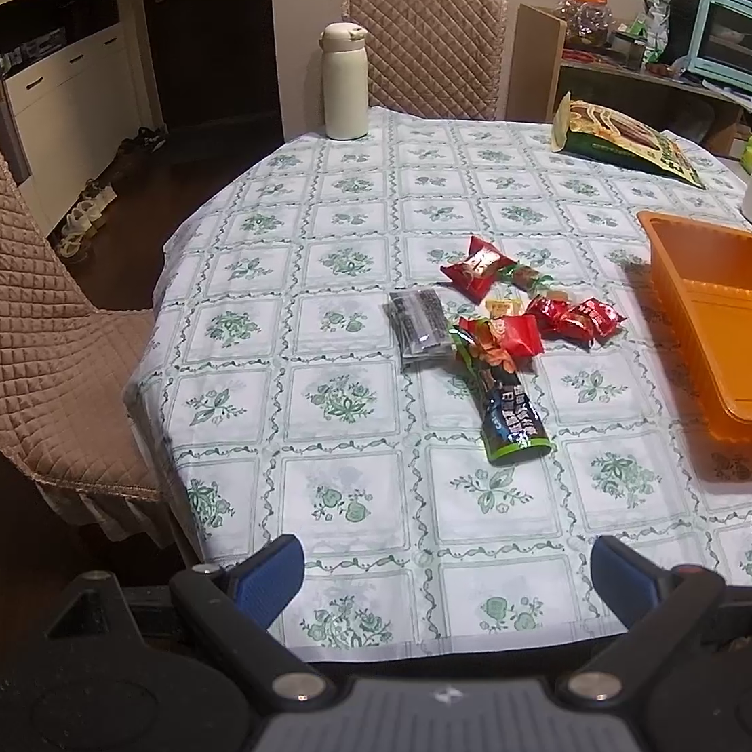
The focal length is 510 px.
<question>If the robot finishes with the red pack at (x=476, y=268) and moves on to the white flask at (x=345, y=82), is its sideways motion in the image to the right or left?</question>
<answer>Left.</answer>
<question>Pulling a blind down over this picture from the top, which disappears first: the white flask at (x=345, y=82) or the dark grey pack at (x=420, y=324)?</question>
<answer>The white flask.</answer>
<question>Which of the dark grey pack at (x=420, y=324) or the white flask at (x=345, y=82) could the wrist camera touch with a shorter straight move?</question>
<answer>The dark grey pack.</answer>
